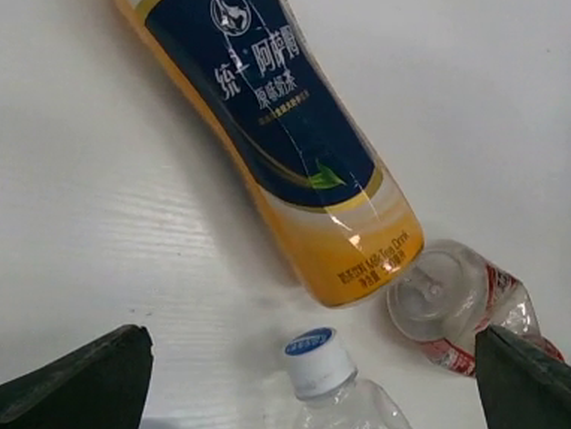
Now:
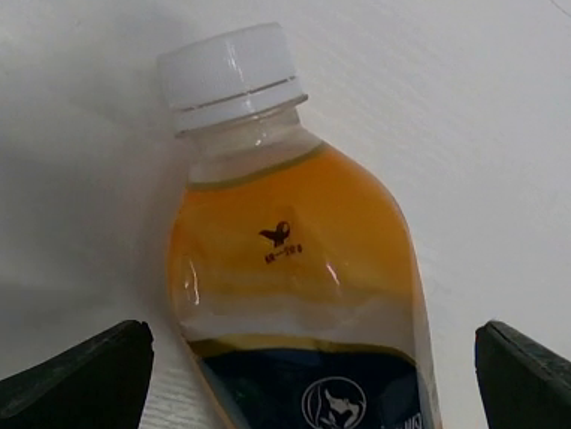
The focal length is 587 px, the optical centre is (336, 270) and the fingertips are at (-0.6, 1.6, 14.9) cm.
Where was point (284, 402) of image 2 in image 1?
[201, 21]
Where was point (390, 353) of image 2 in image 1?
out of view
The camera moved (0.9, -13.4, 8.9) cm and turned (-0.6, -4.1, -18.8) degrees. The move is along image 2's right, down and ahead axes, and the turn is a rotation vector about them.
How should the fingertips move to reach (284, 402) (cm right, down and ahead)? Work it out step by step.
Match in image 1: (201, 21)
Lens distortion: small
Corrected for the turn = (201, 21) rotated by (0.6, 4.1, 18.8) degrees = (331, -7)
Disparity in y = -7 - 402 = -409 px
Pixels from centre = -7 - 270 = -277 px
Depth = (focal length * move down - pixels from centre * move ahead) / disparity = (587 * (-13.4) - (-277) * 8.9) / (-409) = (-7865.8 - (-2465.3)) / (-409) = -5400.5 / (-409) = 13.2 cm
Right of the camera = (x - centre x) * depth / focal length = (284 - 336) * 13.2 / 587 = -1.2 cm
Down from the camera = (y - centre y) * depth / focal length = (402 - 270) * 13.2 / 587 = 3.0 cm
From the fingertips = (right, down, depth) - fingertips = (-1.2, 3.0, 13.2) - (-0.6, 1.6, 14.9) = (-0.6, 1.4, -1.7) cm
Is that point where the fingertips would close? yes
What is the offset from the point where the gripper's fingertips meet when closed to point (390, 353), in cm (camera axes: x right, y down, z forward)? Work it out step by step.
Match in image 1: out of view, so can't triangulate
Depth ≈ 13.2 cm
Right of the camera = (x - centre x) * depth / focal length = (390 - 336) * 13.2 / 587 = 1.2 cm
Down from the camera = (y - centre y) * depth / focal length = (353 - 270) * 13.2 / 587 = 1.9 cm
From the fingertips = (right, down, depth) - fingertips = (1.2, 1.9, 13.2) - (-0.6, 1.6, 14.9) = (1.8, 0.3, -1.7) cm
Is that point where the fingertips would close? maybe
